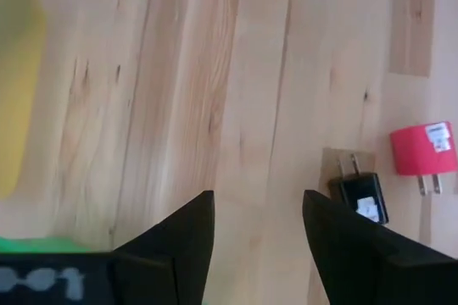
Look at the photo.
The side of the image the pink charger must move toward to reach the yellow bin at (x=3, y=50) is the left.
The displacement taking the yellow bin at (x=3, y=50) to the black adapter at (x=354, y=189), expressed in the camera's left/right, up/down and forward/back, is 25.1cm right, 9.9cm down and 1.2cm forward.
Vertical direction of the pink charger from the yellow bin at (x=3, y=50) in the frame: down
